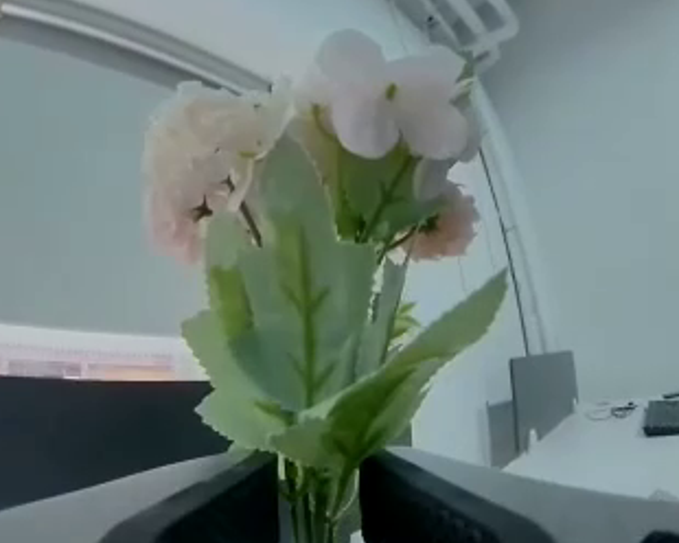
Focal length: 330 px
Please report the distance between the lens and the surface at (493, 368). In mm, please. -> 944 mm
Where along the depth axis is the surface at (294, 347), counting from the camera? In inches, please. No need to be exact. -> 4 in
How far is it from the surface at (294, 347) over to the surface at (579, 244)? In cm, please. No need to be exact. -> 177 cm
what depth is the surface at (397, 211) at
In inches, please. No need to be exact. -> 4 in
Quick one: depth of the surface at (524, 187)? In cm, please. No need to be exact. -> 163 cm
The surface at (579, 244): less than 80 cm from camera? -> No
